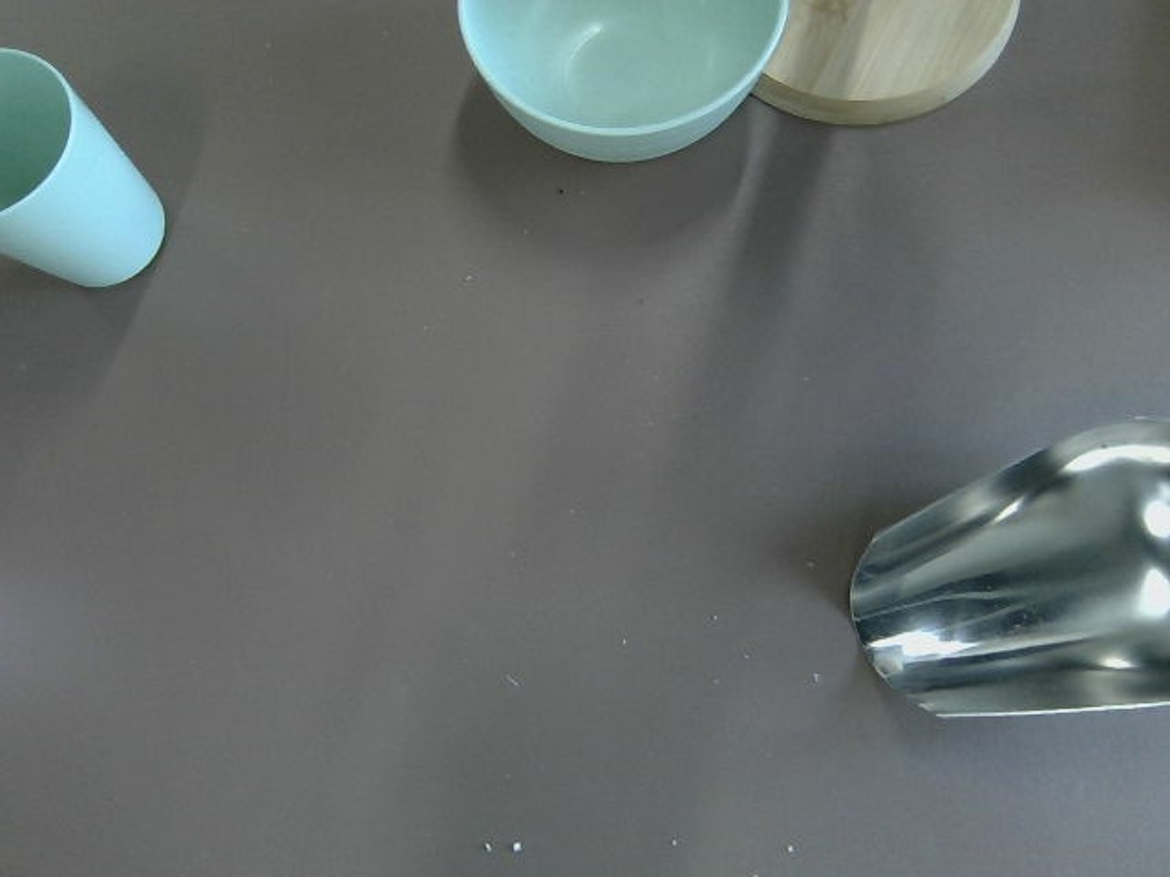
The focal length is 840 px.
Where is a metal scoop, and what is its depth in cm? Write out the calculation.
Pixel: (1013, 598)
Edge pixels: (1010, 466), (1010, 713)
Apparent span = 713 - 466 = 247 px
Physical span ≈ 9.0 cm
Distance = focal length × physical span / apparent span = 840 × 9.0 / 247 = 30.6 cm
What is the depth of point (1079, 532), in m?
0.305
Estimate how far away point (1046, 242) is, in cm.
36.3
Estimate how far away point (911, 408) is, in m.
0.351
